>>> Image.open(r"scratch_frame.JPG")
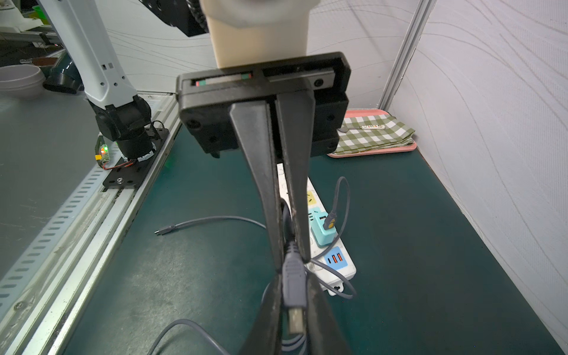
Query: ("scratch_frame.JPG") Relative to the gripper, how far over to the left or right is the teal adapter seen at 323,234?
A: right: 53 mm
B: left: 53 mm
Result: A
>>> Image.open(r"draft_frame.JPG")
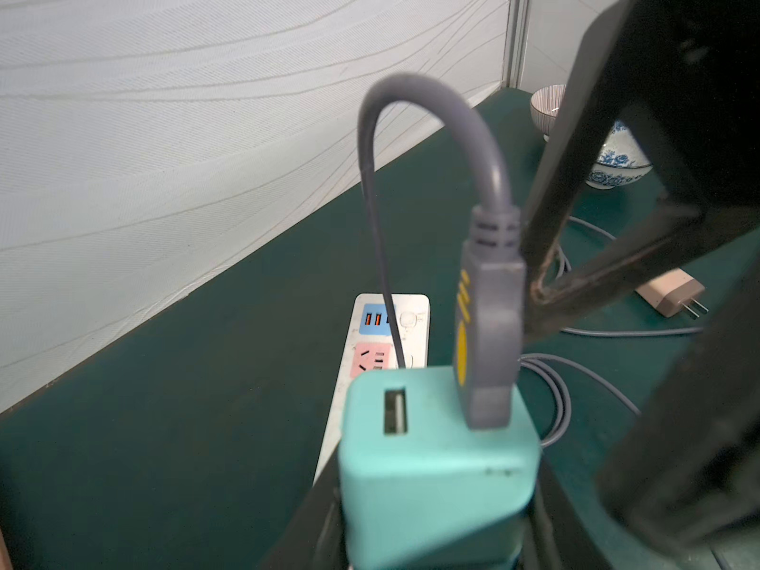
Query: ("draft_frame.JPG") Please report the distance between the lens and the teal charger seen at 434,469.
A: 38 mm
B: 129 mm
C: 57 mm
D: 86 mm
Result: C
